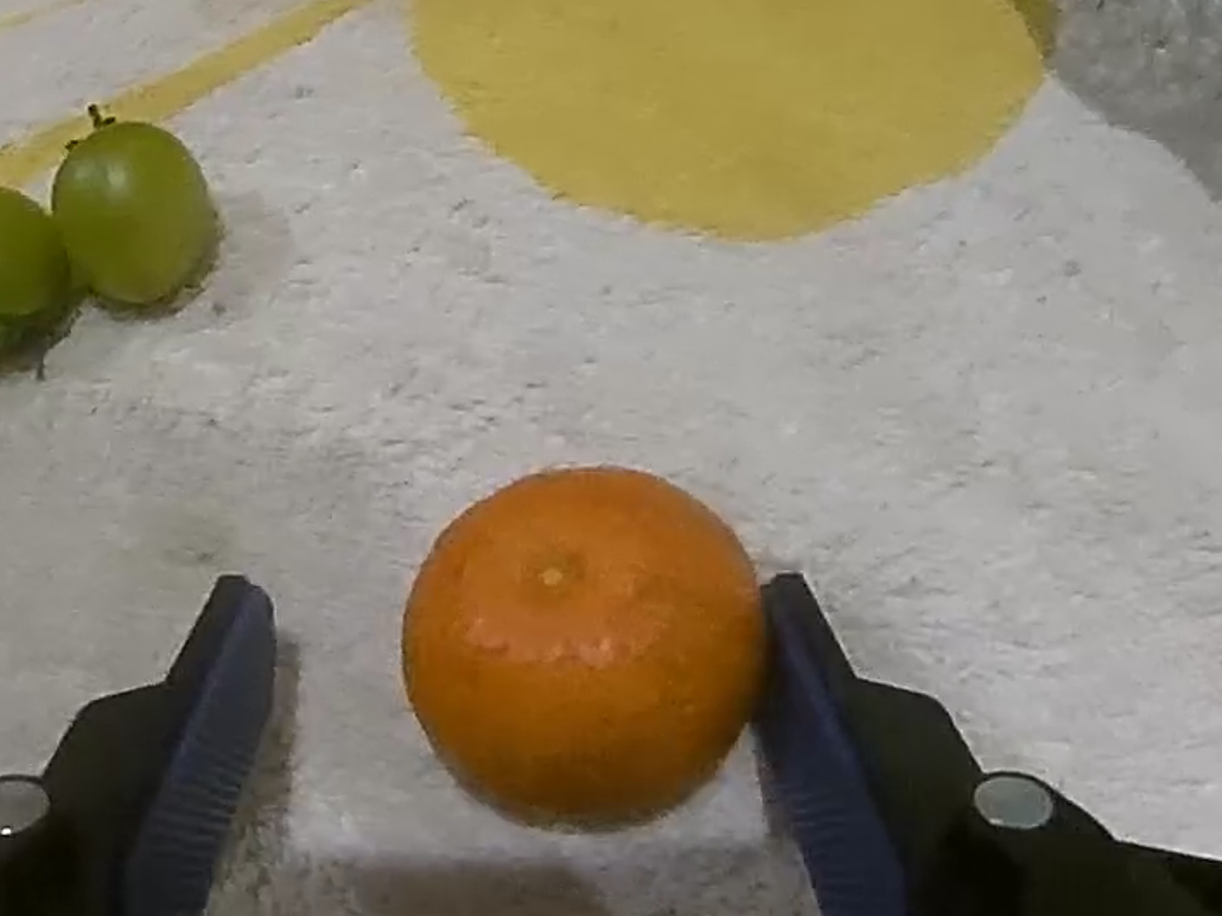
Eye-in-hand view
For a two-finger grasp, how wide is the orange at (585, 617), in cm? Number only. 3.7
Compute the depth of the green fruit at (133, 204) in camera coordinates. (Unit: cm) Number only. 16.4
